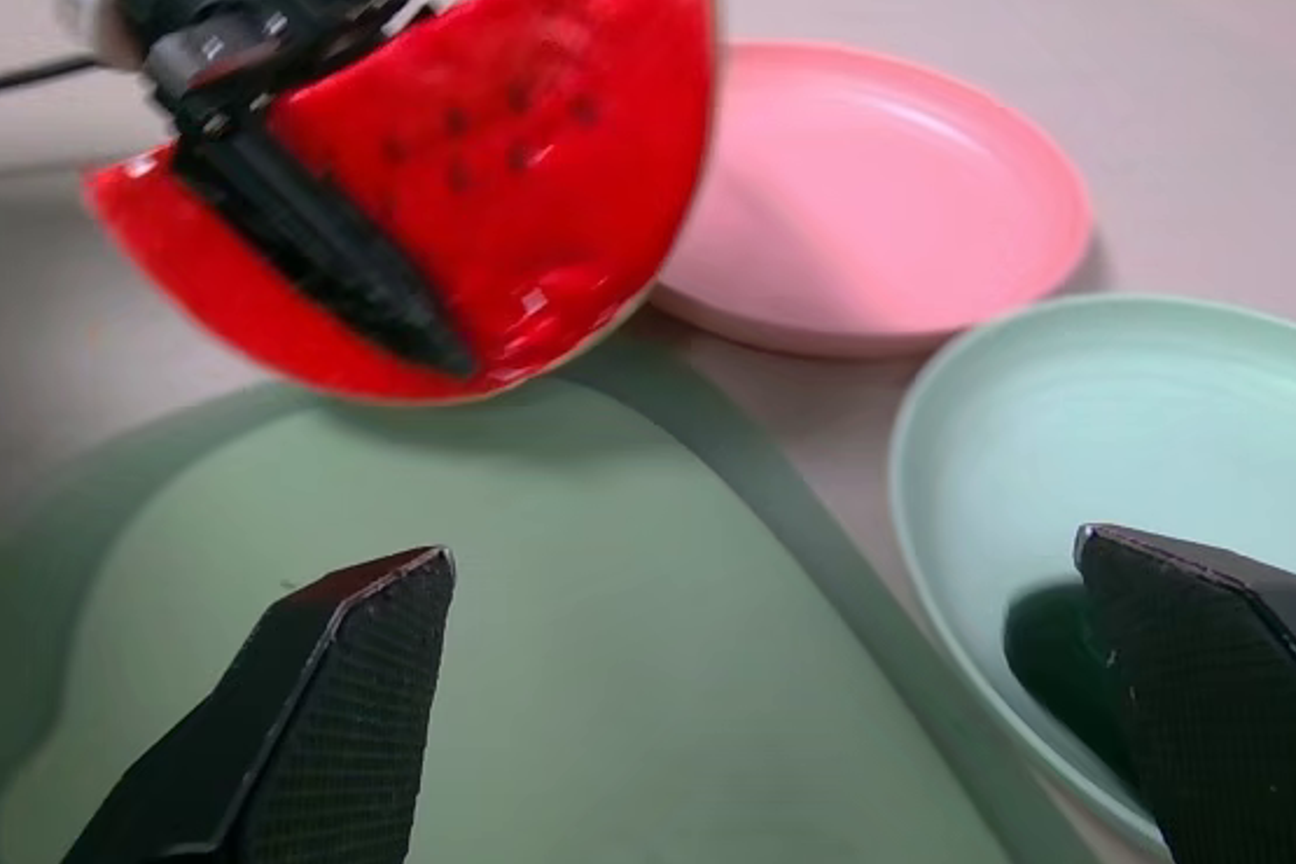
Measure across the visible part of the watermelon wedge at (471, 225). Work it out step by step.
Physical span ≈ 7.7 cm
Endpoints: (385, 46), (540, 370)
Span in the image = √((540 - 385)² + (370 - 46)²) = 359 px
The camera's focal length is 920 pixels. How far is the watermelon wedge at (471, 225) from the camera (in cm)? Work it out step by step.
Distance = focal length · physical span / span in the image = 920 · 7.7 / 359 = 19.7 cm
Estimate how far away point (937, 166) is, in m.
0.355
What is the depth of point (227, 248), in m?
0.210
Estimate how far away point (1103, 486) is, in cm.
24.9
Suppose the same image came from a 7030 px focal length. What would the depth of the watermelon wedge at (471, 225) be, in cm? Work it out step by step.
Distance = focal length · physical span / span in the image = 7030 · 7.7 / 359 = 150.8 cm
